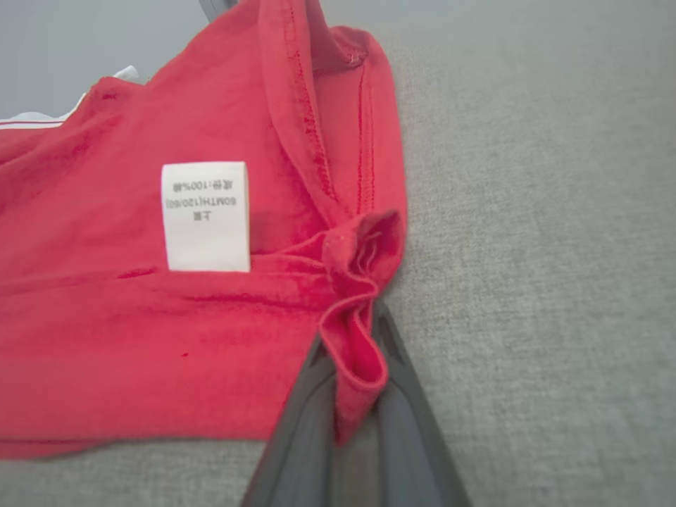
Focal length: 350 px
> How much more distant from the viewpoint is pixel (34,263) than pixel (89,320) (millimeters)?
about 31 mm
> need distance pixel (338,184) to pixel (34,263)
[millimeters]
about 132 mm
> Say the depth of pixel (338,184). [millimeters]
about 135 mm
> In three-dimensional space, how far apart are pixel (557,346) and pixel (79,442) (millimeters)?
about 134 mm
> Pixel (160,32) and pixel (201,383): which one is nearer to the camera?
pixel (201,383)
> Need depth of pixel (79,442) from the camera. [millimeters]
about 98 mm
